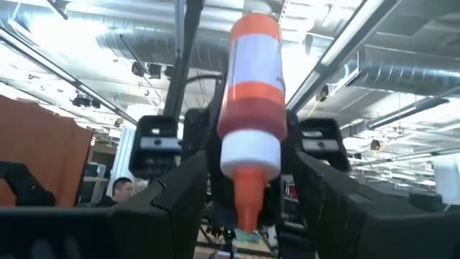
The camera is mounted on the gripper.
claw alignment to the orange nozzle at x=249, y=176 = left: 0.1cm / down: 0.3cm
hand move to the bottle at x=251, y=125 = right: 0.1cm / up: 1.7cm / forward: 1.3cm
